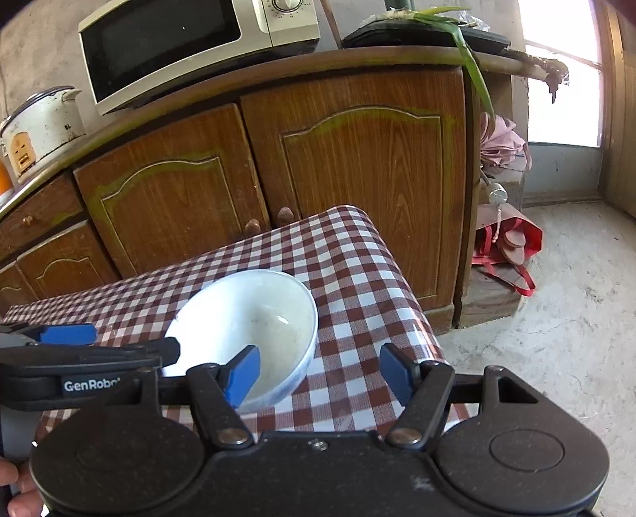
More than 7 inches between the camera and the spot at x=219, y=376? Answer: no
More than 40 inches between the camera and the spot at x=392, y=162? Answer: no
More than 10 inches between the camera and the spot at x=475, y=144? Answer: yes
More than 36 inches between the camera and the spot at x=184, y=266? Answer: no
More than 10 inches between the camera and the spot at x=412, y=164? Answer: yes
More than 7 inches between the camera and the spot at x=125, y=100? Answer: yes
